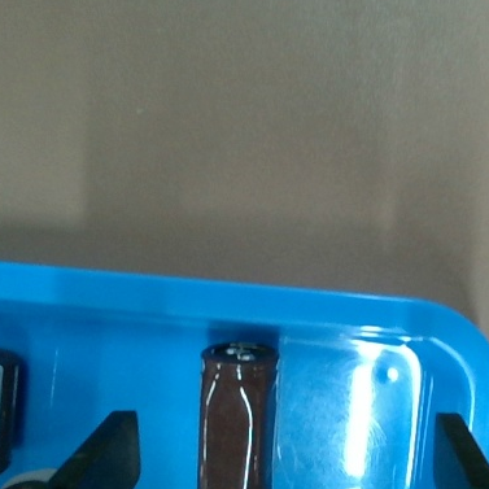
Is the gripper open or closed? open
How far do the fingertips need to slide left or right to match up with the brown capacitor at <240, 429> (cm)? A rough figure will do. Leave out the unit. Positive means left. +2
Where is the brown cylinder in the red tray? The tray is blue, not red, and the brown cylinder is lying in it near the bottom center of the photo.
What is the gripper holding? nothing
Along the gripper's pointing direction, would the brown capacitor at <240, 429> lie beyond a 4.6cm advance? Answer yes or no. No.
